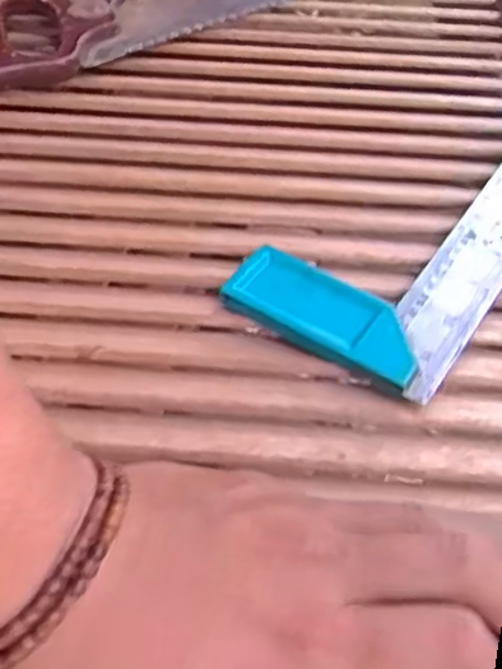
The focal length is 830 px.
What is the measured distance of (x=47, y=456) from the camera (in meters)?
0.230

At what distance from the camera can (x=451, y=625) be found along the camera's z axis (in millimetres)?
230

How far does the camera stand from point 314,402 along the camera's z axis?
370 millimetres

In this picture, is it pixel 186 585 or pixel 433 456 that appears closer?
pixel 186 585

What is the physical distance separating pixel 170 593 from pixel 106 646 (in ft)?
0.068

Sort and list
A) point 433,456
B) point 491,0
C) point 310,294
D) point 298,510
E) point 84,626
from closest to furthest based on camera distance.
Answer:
point 84,626 → point 298,510 → point 433,456 → point 310,294 → point 491,0

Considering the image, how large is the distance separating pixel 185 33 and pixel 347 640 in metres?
0.465

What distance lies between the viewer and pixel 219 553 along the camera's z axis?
238 mm

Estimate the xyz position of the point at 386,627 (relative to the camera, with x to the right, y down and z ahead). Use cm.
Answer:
(3.6, 7.8, 23.0)

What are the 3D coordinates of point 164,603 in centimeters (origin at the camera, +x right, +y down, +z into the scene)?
(-2.3, 7.1, 22.8)

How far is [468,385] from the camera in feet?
1.245

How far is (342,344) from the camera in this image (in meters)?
0.378

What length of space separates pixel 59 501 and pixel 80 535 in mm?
11

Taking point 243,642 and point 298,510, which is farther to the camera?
point 298,510

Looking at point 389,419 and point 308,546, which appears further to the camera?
point 389,419

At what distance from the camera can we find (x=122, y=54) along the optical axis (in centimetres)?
56.1

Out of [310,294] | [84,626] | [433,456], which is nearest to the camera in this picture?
[84,626]

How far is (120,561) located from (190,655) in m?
0.031

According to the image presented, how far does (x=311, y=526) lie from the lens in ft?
0.823

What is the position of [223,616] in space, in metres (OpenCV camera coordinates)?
(-0.007, 0.074, 0.226)

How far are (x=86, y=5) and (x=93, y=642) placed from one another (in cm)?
46.2

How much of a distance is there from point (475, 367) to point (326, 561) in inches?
6.84

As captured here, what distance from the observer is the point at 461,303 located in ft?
1.297
